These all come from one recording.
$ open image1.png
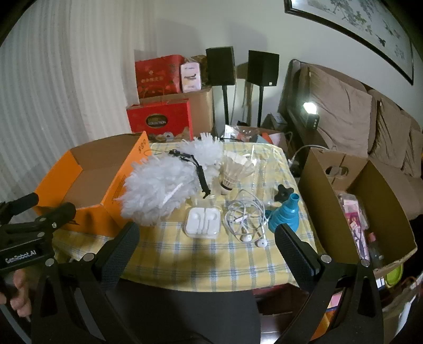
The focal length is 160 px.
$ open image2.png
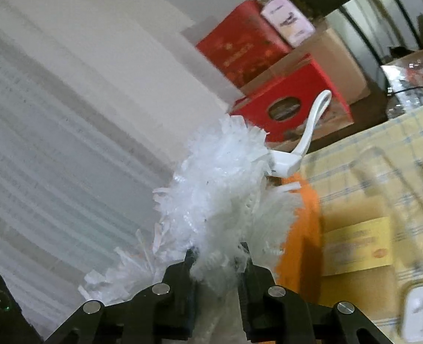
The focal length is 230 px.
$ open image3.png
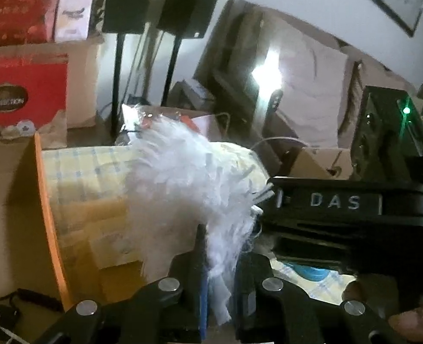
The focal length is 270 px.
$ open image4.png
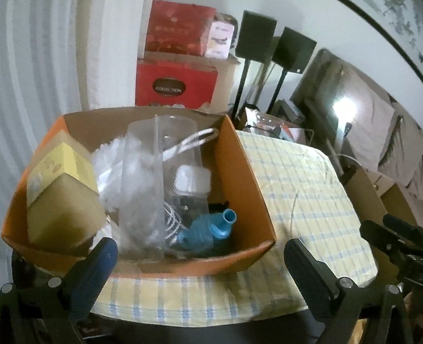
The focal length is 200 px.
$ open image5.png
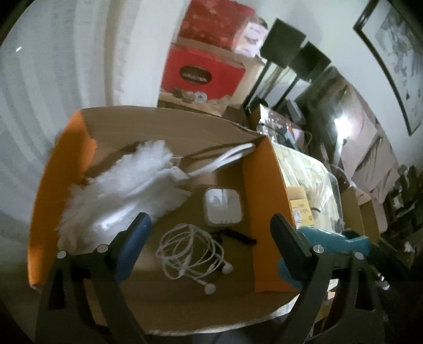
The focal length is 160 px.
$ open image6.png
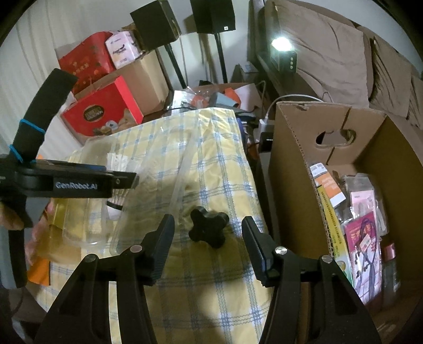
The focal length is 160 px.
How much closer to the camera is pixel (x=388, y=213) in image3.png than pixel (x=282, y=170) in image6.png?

10 cm

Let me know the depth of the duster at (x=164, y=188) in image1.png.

19 cm

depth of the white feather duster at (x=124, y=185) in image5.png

17 cm

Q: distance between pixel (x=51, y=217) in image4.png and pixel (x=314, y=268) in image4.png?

21 cm

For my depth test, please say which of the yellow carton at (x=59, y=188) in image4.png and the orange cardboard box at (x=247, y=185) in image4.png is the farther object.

The orange cardboard box

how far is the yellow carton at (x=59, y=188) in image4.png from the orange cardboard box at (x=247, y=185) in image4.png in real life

21 cm

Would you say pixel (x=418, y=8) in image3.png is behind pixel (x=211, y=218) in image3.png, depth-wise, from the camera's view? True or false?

True

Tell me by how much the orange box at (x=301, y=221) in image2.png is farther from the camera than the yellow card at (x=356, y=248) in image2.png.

8 cm

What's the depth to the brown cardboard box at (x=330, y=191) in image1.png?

25 cm

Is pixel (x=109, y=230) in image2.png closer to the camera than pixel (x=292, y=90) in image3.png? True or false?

True

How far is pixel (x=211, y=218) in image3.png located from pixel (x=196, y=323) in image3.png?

6 cm

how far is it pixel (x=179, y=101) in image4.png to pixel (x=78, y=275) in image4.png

71 cm

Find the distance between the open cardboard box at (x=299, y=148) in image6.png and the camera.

13 cm

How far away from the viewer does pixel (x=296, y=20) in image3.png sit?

104 cm

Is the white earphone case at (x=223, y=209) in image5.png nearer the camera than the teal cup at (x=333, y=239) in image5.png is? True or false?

False

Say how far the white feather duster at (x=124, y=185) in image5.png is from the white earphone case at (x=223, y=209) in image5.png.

15 cm

